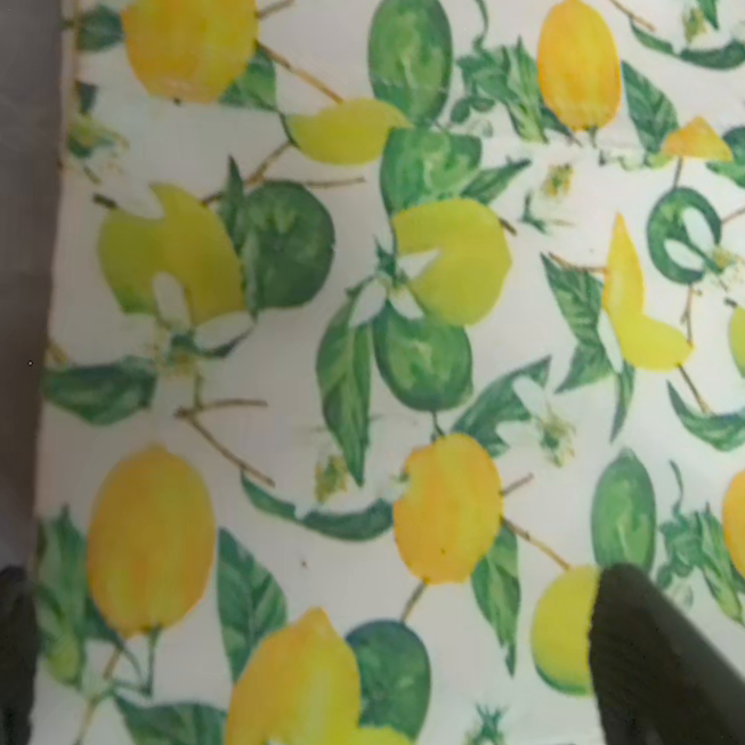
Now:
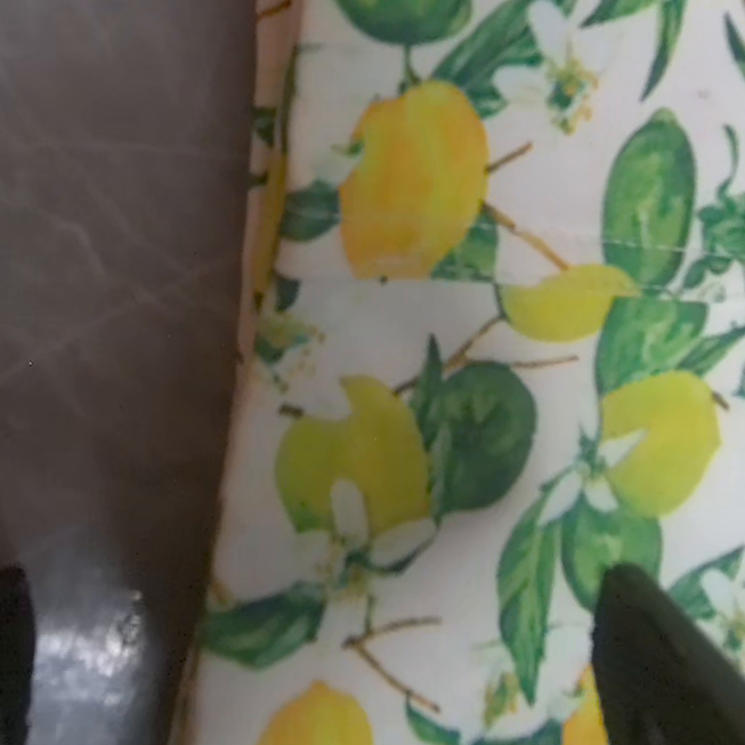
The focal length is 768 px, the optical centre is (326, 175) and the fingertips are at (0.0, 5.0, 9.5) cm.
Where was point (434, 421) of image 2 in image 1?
[242, 230]
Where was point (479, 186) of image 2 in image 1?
[251, 28]
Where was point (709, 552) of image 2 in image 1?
[517, 361]
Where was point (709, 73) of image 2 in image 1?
out of view
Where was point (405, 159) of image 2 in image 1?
out of view
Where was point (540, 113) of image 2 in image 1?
out of view
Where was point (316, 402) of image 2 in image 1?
[128, 198]
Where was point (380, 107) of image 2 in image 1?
out of view
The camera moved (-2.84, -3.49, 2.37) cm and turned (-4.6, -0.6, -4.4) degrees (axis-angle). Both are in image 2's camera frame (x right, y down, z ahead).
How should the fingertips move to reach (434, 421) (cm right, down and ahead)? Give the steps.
In image 1: (242, 230)
Lens distortion: small
With the camera's turn undone = (242, 230) rotated by (4.6, 0.6, 4.4) degrees = (249, 162)
Shift in y = 162 − 421 = -259 px
Pixels from centre = 162 − 175 = -13 px
Depth = (focal length × move down − pixels from centre × move ahead) ÷ shift = (768 × (-3.49) − (-13) × 2.37) ÷ (-259) = (-2680.32 − (-30.81)) ÷ (-259) = -2649.51 ÷ (-259) = 10.2 cm
Right of the camera ≈ 1.4 cm
Down from the camera ≈ 3.1 cm
From the fingertips = (right, down, depth) − fingertips = (1.4, 3.1, 10.2) − (0.0, 5.0, 9.5) = (1.4, -1.9, 0.7) cm
Would closing now pinch that exact spot? maybe
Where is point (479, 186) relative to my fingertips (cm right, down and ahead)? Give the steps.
In image 1: (251, 28)
Lens distortion: small
With the camera's turn undone = (251, 28) rotated by (4.6, 0.6, 4.4) degrees = (272, -42)
Shift in y = -42 − 186 = -228 px
Pixels from centre = -42 − 175 = -217 px
Depth = (focal length × move down − pixels from centre × move ahead) ÷ shift = (768 × (-3.49) − (-217) × 2.37) ÷ (-228) = (-2680.32 − (-514.29)) ÷ (-228) = -2166.03 ÷ (-228) = 9.5 cm
Right of the camera = (x − centre x) × depth ÷ focal length = (479 − 326) × 9.5 ÷ 768 = 1.9 cm
Down from the camera = (y − centre y) × depth ÷ focal length = (186 − 175) × 9.5 ÷ 768 = 0.1 cm
From the fingertips = (right, down, depth) − fingertips = (1.9, 0.1, 9.5) − (0.0, 5.0, 9.5) = (1.9, -4.9, 0.0) cm
Would closing now pinch that exact spot? no
